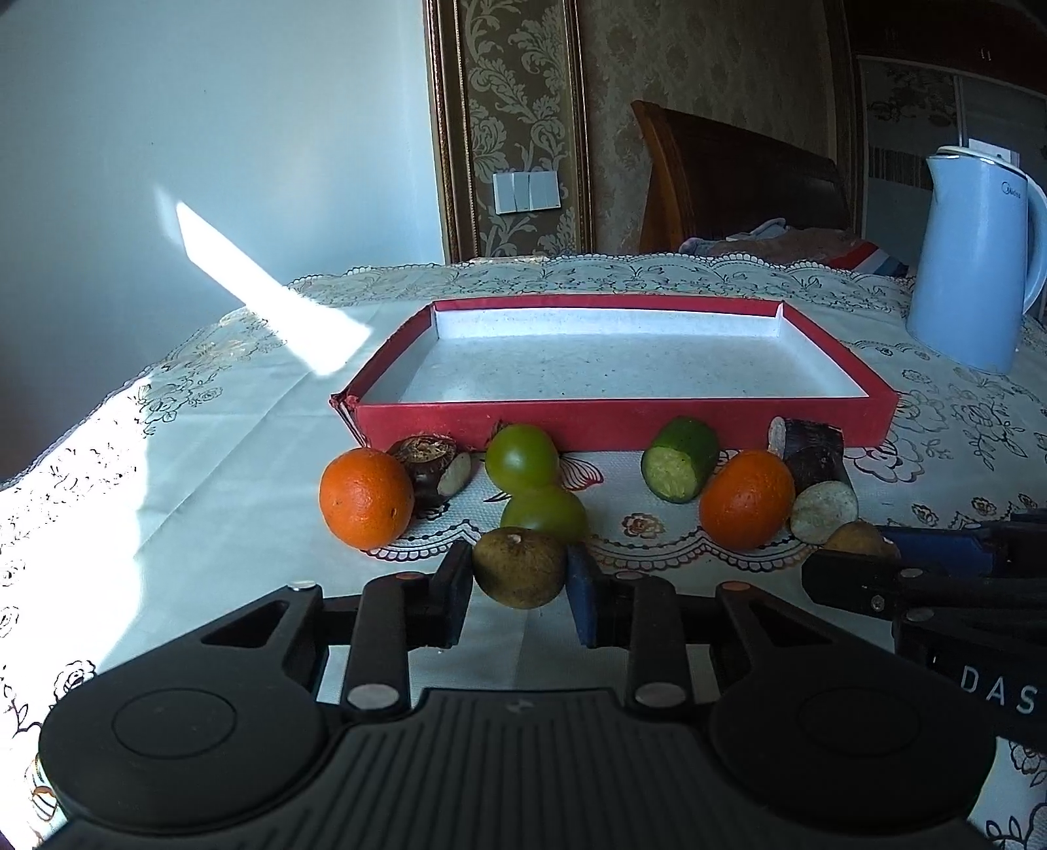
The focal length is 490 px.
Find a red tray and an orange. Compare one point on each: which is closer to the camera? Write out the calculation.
Red tray: pixel (616, 422), depth ≈ 23.9 cm
Orange: pixel (367, 499), depth ≈ 18.7 cm
Compare the depths: 18.7 < 23.9
Answer: orange
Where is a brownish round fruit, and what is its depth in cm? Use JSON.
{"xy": [519, 567], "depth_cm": 13.9}
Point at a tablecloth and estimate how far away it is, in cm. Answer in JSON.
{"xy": [197, 471], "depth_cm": 26.0}
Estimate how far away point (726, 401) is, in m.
0.225
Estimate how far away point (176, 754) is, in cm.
3.9
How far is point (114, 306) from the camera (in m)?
0.631
